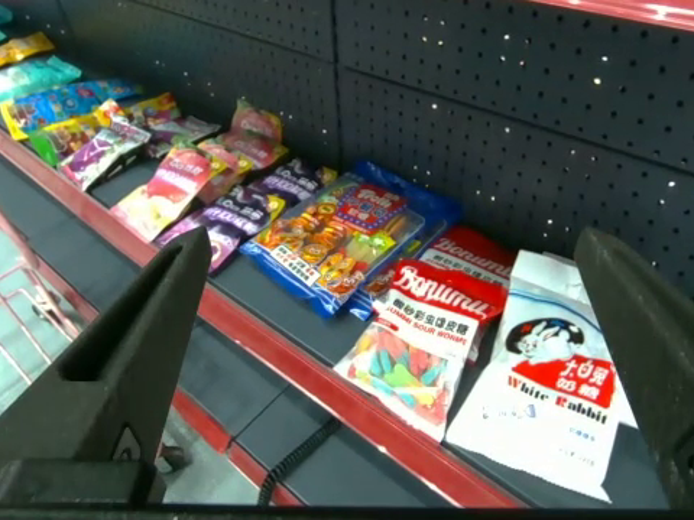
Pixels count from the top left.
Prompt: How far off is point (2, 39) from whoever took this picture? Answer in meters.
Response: Approx. 1.19m.

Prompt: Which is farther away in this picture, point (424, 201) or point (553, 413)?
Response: Point (424, 201).

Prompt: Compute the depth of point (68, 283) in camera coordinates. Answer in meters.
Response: Approx. 1.12m.

